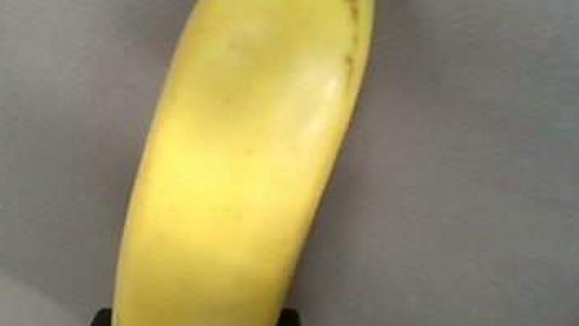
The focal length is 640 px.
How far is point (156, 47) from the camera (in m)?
0.150
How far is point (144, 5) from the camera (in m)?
0.147
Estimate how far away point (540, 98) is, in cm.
13.9
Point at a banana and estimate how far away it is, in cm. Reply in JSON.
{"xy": [265, 76], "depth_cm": 11.4}
